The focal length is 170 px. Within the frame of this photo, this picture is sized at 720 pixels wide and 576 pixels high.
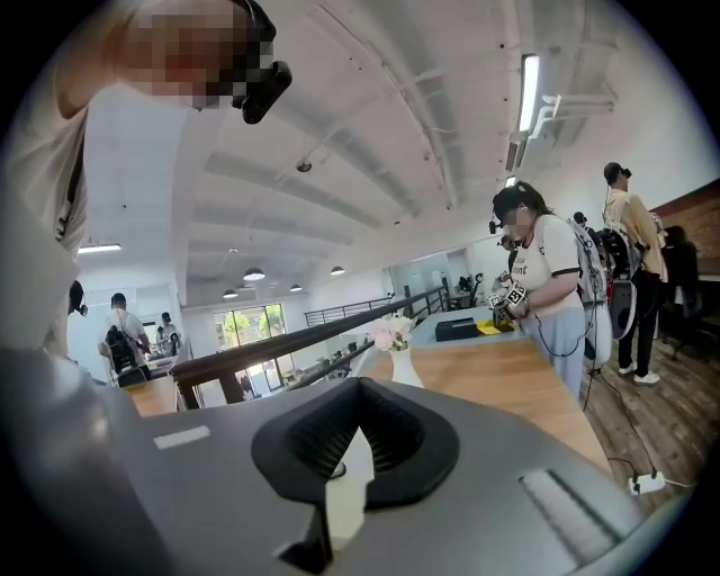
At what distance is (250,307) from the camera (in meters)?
7.18

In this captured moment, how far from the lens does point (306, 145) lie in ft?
7.62

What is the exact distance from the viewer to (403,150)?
2701mm

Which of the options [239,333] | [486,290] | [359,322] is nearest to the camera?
[359,322]

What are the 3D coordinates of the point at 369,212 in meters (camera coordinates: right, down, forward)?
(0.318, -2.638, 5.287)

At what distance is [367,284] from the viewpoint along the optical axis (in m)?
7.05

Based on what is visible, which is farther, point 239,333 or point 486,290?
point 239,333

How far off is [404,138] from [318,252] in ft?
18.57

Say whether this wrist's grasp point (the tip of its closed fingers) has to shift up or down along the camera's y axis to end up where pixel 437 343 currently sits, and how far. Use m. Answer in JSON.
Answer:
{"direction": "down", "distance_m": 0.277}

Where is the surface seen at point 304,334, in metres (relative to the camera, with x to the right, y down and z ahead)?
(-0.274, 0.211, 0.801)

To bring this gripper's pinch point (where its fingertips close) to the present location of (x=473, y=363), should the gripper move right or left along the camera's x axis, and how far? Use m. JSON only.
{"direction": "right", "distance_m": 0.493}

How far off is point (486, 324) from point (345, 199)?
455.8 cm

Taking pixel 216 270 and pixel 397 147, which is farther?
pixel 216 270

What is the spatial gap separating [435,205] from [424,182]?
1.57 metres

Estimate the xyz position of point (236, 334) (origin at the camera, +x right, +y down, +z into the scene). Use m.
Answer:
(-5.586, 1.944, 6.608)

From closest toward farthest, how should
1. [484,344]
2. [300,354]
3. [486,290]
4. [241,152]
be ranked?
[484,344] < [241,152] < [486,290] < [300,354]

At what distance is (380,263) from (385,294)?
4.026 feet

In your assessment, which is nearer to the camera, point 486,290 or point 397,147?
point 397,147

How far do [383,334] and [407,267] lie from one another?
690.7cm

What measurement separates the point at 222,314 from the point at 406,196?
28.042 feet

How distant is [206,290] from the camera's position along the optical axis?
5682 millimetres

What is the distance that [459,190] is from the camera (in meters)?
4.07

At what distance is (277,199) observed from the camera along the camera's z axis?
3576 mm

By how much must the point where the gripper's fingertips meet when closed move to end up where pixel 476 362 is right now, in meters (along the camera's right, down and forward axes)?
(0.509, 0.253, 0.510)

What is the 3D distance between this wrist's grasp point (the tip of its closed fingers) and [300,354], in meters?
8.83

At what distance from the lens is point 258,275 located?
3.83 metres

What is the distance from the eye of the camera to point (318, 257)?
24.106 ft
